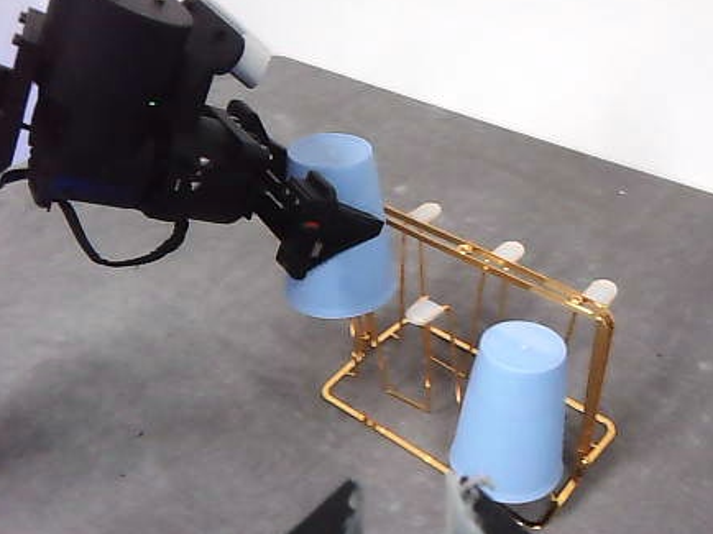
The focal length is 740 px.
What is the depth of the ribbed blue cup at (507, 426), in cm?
51.0
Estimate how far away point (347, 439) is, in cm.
60.8
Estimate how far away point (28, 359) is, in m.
0.676
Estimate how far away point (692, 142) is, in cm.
82.9
